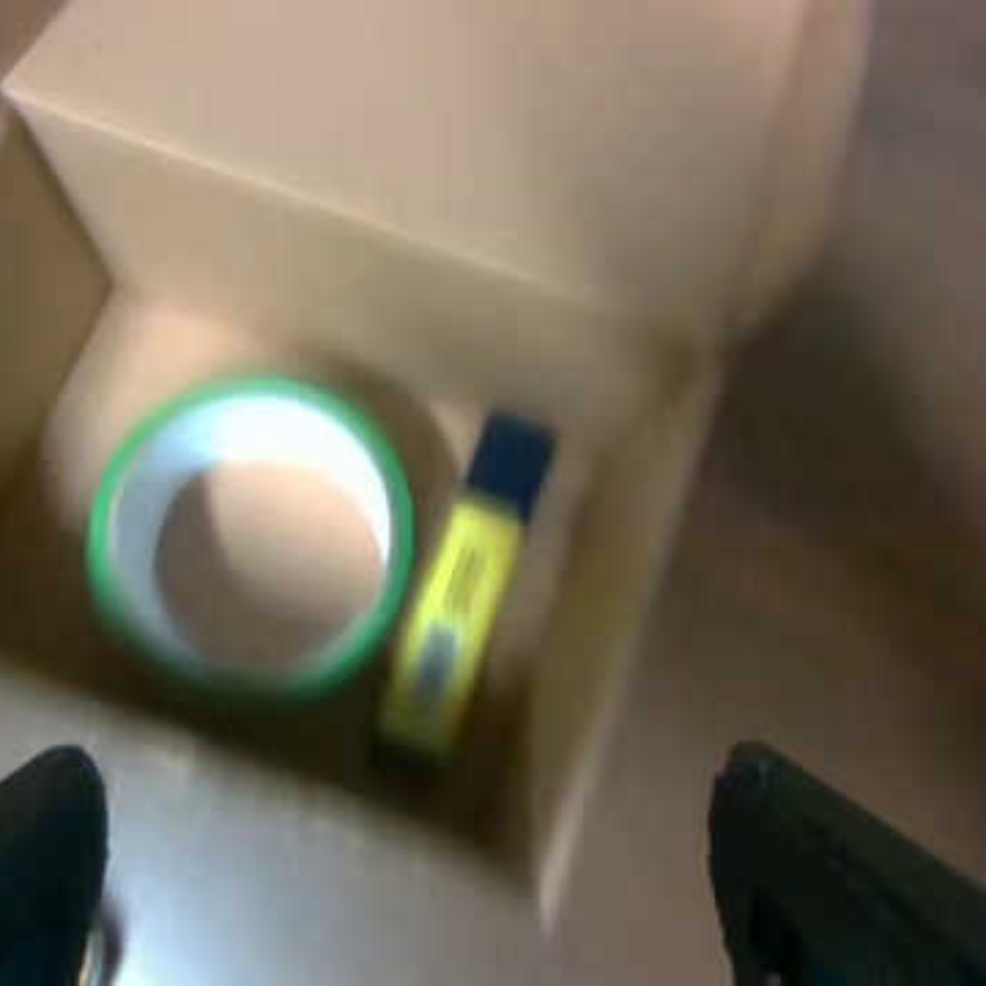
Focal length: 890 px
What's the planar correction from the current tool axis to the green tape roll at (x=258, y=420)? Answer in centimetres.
left by 4.4 and down by 2.2

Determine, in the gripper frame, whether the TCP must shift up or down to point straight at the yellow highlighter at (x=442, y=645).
down

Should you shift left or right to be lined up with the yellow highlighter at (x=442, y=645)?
right

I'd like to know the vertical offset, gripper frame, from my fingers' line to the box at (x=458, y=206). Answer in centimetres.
up by 4.4

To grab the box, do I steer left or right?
right

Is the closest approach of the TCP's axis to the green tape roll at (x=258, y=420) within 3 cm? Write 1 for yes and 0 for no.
0

